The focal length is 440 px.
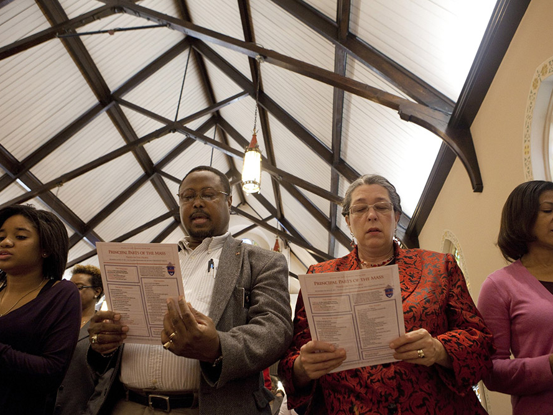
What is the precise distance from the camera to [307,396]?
1349 millimetres

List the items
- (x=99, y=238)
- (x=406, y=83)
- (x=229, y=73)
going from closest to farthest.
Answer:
(x=406, y=83) → (x=229, y=73) → (x=99, y=238)

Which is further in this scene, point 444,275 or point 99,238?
point 99,238

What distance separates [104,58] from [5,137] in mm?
1862

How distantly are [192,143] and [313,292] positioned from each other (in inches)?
347

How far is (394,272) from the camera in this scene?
1.10 m

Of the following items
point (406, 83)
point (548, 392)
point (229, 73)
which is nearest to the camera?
point (548, 392)

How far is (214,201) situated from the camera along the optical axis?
1.79m

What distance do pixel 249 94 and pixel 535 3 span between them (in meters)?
5.01

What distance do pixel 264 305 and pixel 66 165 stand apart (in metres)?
7.34

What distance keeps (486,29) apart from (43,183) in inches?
281

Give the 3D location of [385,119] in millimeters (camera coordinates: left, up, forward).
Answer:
(-1184, 954, 4788)

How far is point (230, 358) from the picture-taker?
4.03 ft

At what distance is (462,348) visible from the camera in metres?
1.20

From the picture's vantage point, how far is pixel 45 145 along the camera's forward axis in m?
7.26

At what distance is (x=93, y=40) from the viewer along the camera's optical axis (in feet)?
21.1

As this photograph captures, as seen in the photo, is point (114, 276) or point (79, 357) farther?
point (79, 357)

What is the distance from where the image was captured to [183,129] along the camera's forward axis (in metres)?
7.37

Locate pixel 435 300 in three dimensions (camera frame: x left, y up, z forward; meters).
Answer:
(-0.48, -0.28, 1.32)

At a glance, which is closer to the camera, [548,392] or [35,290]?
[548,392]

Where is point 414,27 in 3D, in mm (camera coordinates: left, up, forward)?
(-1137, 1484, 3617)

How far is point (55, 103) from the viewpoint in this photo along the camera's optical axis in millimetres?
6752

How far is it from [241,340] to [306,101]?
5.13 m
